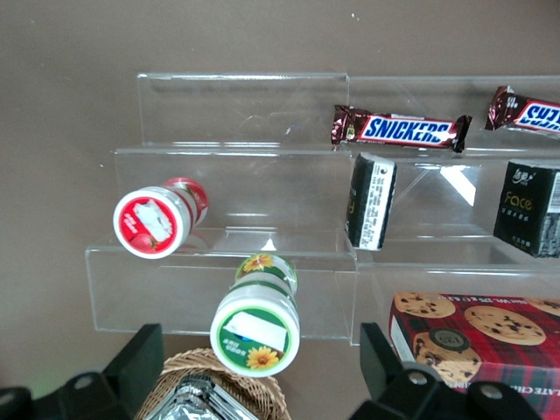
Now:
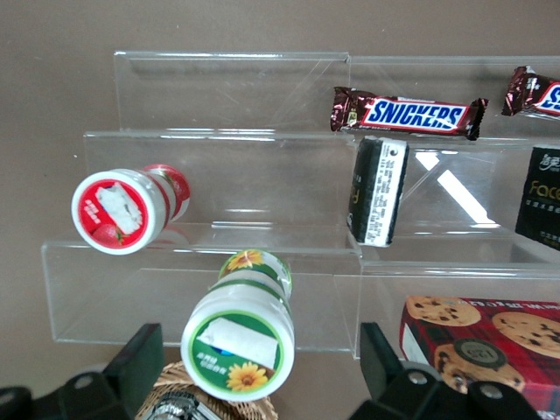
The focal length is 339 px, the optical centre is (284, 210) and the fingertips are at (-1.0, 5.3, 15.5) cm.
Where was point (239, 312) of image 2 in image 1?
[256, 308]
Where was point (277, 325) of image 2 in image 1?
[286, 317]
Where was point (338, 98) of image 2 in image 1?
[337, 115]
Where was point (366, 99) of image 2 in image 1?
[362, 116]
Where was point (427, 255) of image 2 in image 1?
[415, 256]
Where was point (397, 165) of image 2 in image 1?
[387, 182]
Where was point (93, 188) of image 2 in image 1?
[131, 204]
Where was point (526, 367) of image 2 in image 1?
[484, 350]
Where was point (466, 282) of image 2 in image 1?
[448, 280]
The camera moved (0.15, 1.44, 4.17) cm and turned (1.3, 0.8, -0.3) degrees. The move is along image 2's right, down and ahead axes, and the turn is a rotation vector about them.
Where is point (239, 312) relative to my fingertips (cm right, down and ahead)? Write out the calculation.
Match in image 1: (256, 308)
Lens distortion: small, but there's too little parallax to triangulate reliably
Depth by eye ≈ 15.5 cm
Right of the camera = (x − centre x) × depth ÷ focal length = (239 − 284) × 15.5 ÷ 339 = -2.1 cm
Down from the camera = (y − centre y) × depth ÷ focal length = (312 − 210) × 15.5 ÷ 339 = 4.7 cm
Offset = (right, down, depth) − fingertips = (-2.1, 4.7, 15.5) − (-1.0, 5.3, 15.5) = (-1.1, -0.6, 0.0) cm
Between the fingers? yes
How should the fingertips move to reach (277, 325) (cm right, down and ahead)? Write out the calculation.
Match in image 1: (286, 317)
Lens distortion: small
With the camera's turn undone = (286, 317) rotated by (-1.3, -0.8, 0.3) degrees = (281, 326)
Shift in x = 281 − 277 = 4 px, too small to triangulate
Depth by eye ≈ 15.6 cm
Right of the camera = (x − centre x) × depth ÷ focal length = (277 − 284) × 15.6 ÷ 339 = -0.3 cm
Down from the camera = (y − centre y) × depth ÷ focal length = (325 − 210) × 15.6 ÷ 339 = 5.3 cm
Offset = (right, down, depth) − fingertips = (-0.3, 5.3, 15.6) − (-1.0, 5.3, 15.5) = (0.7, 0.0, 0.1) cm
Between the fingers? yes
